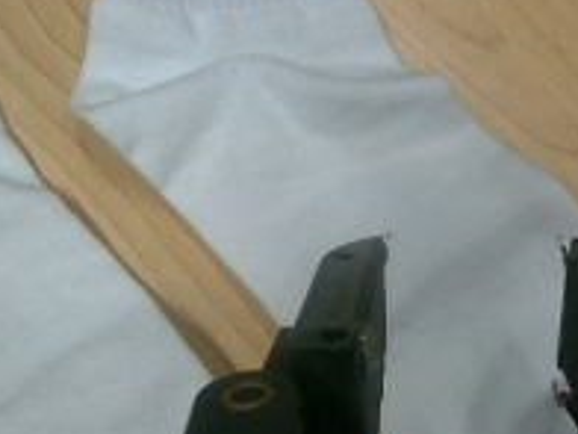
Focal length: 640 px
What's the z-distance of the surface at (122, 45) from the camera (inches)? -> 7.8
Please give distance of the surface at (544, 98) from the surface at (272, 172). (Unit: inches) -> 3.3
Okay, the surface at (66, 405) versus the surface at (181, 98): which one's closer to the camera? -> surface at (66, 405)
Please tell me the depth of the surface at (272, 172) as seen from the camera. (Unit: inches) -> 7.3
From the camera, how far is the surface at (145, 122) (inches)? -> 7.5
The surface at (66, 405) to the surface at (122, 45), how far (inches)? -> 4.0
